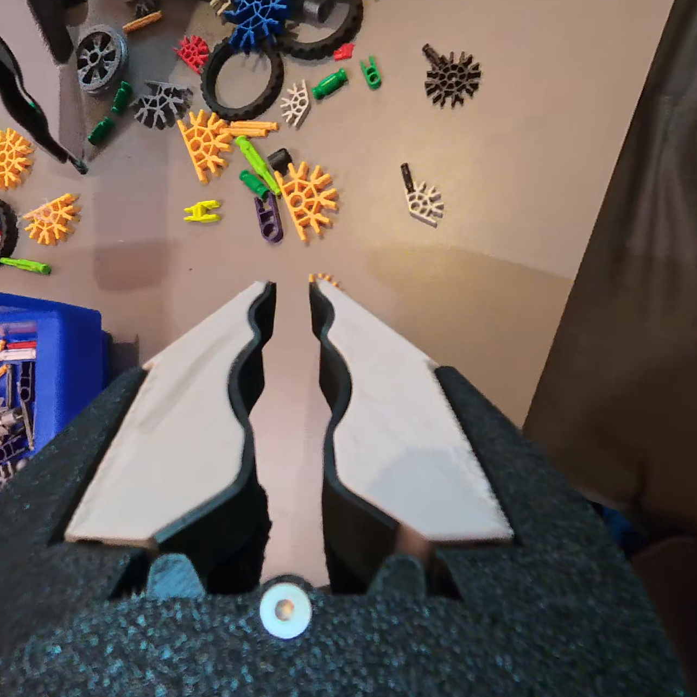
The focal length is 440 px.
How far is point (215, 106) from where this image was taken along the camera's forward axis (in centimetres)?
21.1

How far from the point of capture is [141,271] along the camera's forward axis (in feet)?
0.742

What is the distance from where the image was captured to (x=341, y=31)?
0.198m

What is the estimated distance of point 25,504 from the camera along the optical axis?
62mm

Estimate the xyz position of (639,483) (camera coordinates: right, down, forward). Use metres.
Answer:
(0.168, 0.079, 0.291)

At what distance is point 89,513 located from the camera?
6.3cm

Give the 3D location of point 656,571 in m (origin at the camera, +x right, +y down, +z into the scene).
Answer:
(0.156, 0.116, 0.259)

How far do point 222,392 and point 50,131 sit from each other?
0.215m

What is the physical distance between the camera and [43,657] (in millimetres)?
45

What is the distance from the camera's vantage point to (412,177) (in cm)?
19.9

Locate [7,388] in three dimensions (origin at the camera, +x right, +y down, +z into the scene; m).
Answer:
(-0.205, 0.023, 0.235)

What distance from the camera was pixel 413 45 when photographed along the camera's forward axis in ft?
0.655

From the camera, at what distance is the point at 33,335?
0.752 feet
